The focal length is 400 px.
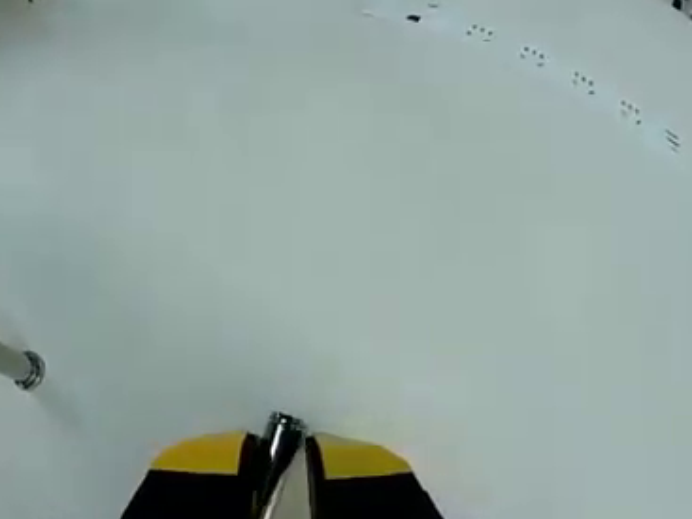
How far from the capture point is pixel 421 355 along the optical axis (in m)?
0.141

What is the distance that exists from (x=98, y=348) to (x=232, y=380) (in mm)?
57

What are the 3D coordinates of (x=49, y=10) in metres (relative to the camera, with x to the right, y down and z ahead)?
(-0.357, -0.334, 0.333)

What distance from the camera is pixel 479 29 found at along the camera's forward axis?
0.292 metres

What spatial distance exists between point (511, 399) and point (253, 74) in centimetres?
22.6

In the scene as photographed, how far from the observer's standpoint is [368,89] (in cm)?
22.4

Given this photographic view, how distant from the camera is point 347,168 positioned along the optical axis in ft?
0.615

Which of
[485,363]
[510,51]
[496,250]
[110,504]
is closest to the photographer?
[110,504]

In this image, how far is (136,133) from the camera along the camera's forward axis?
0.647 feet

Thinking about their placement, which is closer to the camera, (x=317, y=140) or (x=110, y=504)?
(x=110, y=504)

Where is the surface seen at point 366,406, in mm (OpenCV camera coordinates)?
(8, 50, 130)

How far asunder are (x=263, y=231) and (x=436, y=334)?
0.082 metres

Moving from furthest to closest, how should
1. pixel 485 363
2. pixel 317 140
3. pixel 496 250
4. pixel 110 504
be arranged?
1. pixel 317 140
2. pixel 496 250
3. pixel 485 363
4. pixel 110 504

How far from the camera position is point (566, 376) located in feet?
0.458

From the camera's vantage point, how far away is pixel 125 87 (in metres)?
0.223

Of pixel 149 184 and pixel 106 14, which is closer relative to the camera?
pixel 149 184

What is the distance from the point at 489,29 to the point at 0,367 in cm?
40.3

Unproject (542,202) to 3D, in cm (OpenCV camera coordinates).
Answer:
(10.1, -2.9, 18.6)

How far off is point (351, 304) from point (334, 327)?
0.011 m

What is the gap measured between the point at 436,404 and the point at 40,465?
0.150 metres

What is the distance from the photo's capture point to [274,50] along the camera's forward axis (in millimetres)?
248

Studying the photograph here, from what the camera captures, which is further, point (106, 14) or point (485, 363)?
point (106, 14)

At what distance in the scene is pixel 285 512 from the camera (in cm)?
11.0
